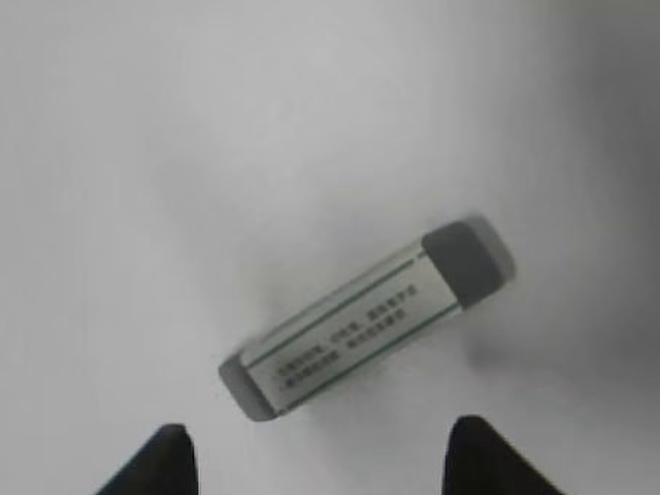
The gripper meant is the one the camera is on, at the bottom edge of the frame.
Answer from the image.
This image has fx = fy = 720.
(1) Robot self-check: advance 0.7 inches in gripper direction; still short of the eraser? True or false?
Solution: True
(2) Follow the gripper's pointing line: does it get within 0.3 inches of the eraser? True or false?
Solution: False
